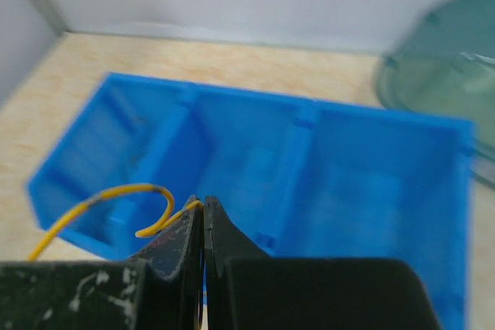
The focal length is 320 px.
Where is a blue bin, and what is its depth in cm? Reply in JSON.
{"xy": [338, 178], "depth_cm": 41.1}
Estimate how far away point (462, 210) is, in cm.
25.5
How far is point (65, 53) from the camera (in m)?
0.75
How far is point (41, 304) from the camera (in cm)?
3.0
